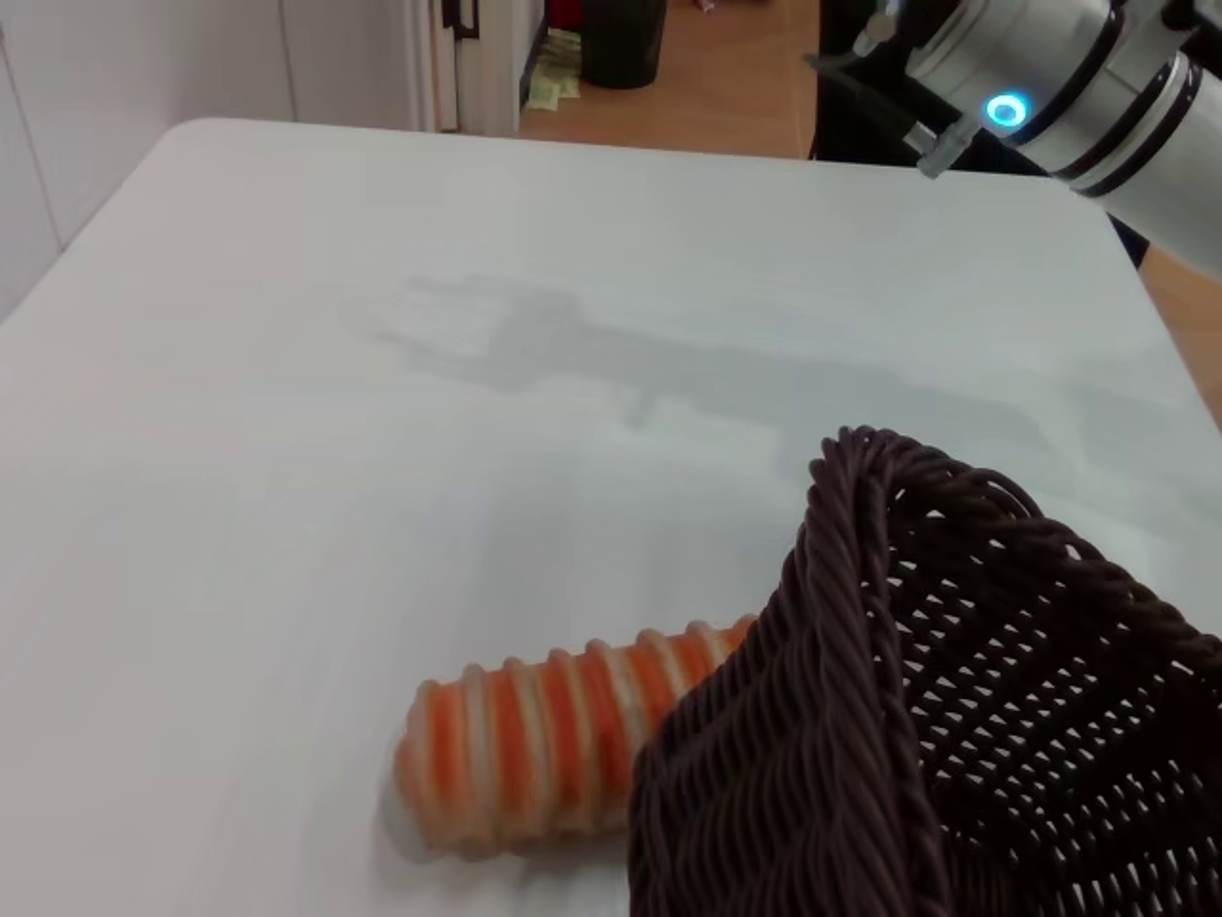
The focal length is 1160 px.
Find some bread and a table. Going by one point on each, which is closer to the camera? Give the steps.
Bread: at (516, 747), depth ~ 40.4 cm
Table: at (382, 383), depth ~ 62.8 cm
Comparison: 40.4 < 62.8
Closer: bread
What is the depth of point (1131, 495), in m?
0.59
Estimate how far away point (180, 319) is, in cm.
66.5
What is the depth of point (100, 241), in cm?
73.0
